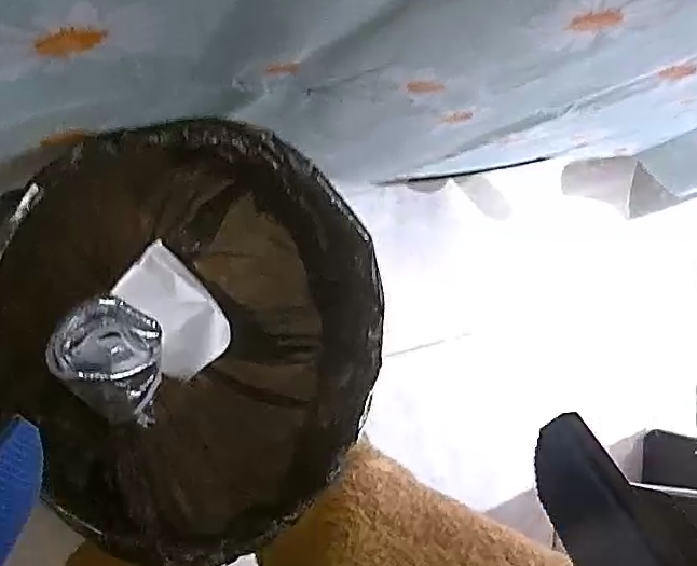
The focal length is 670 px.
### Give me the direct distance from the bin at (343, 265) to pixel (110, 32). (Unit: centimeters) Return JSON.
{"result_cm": 25}

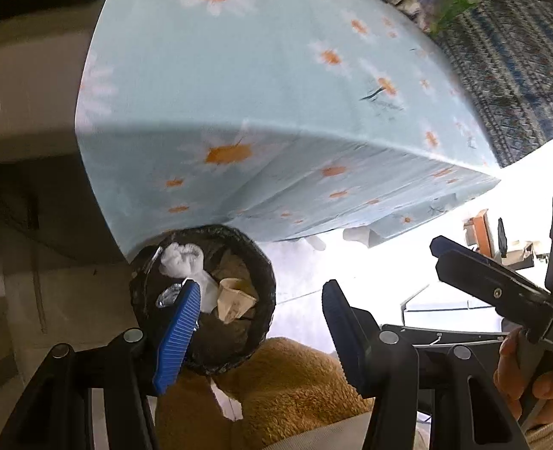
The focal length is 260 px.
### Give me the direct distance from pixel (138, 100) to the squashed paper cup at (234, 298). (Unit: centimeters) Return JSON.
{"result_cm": 43}

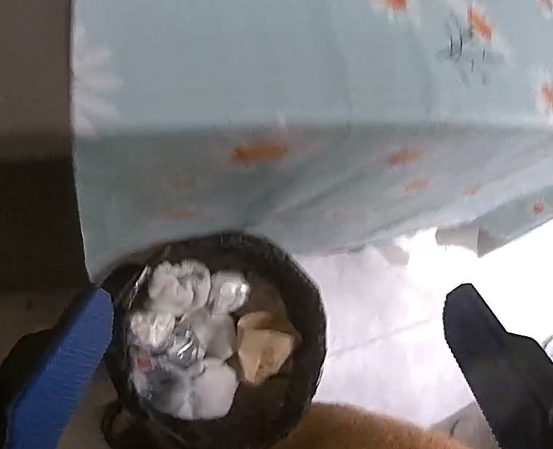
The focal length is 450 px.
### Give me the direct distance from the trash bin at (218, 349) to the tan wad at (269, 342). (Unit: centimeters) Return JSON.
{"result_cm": 6}

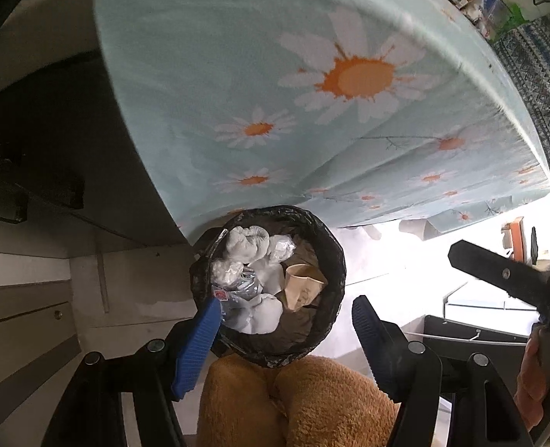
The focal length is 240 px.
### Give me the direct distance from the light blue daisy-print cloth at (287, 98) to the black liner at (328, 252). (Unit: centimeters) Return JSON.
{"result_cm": 35}

